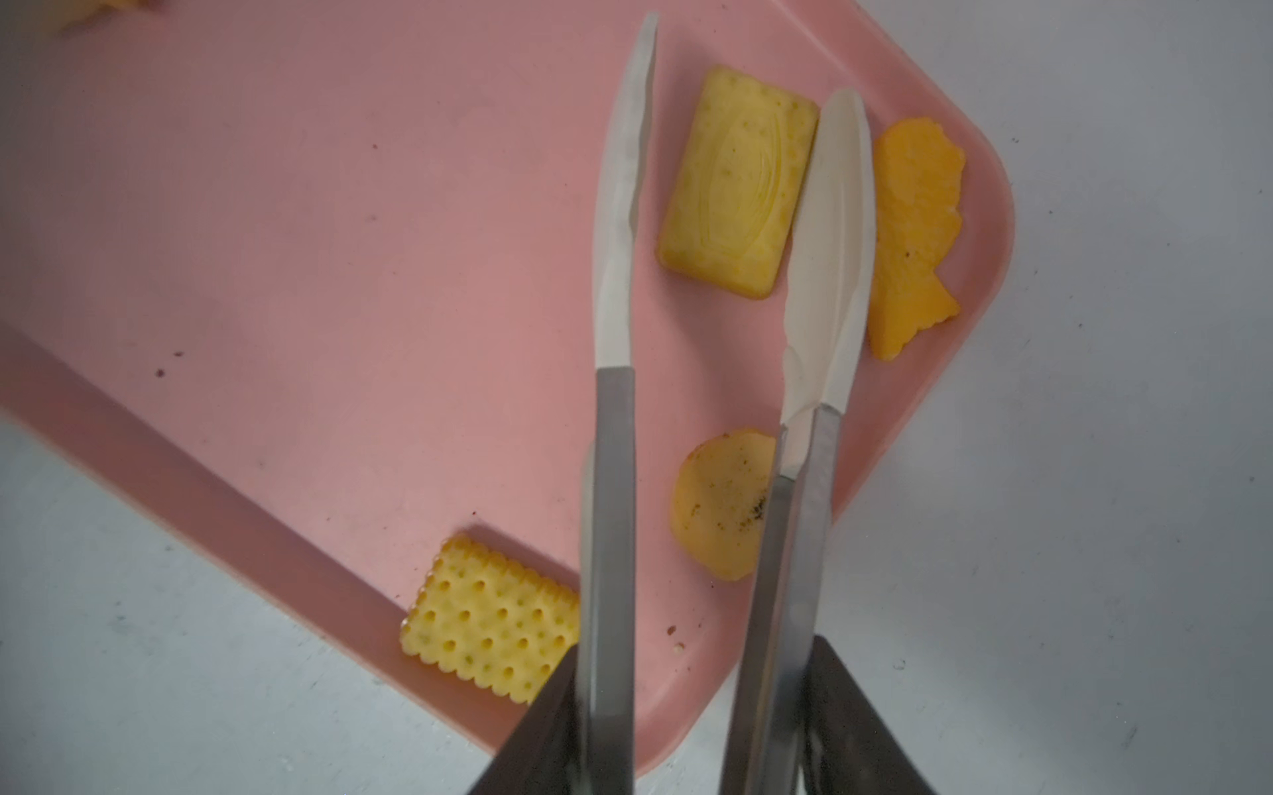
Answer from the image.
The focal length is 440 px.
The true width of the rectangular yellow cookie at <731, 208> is 1.4 inches.
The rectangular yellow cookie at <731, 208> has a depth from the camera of 5.2 inches.
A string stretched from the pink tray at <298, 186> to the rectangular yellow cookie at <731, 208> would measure 4.9 inches.
